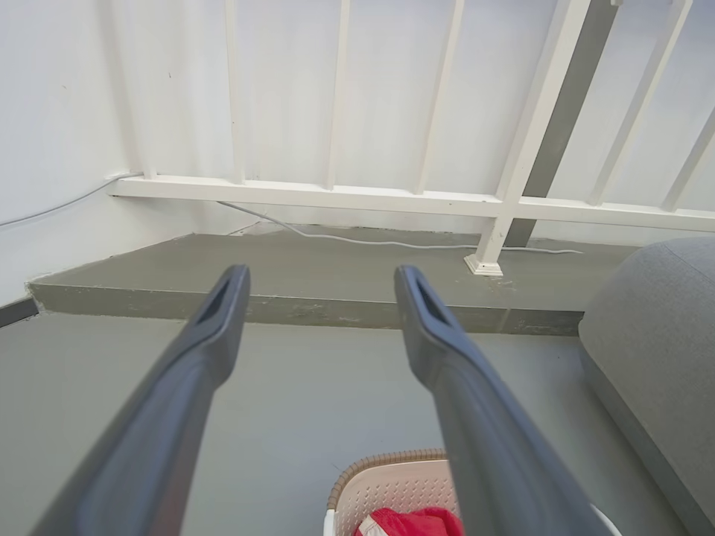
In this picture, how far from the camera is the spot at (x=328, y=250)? 928 millimeters
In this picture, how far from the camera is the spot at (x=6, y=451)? 471 millimeters
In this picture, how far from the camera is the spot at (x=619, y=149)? 806 millimeters
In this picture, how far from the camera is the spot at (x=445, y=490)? 481 millimeters
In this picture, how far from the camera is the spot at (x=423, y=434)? 625 millimeters
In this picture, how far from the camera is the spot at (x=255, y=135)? 926 millimeters
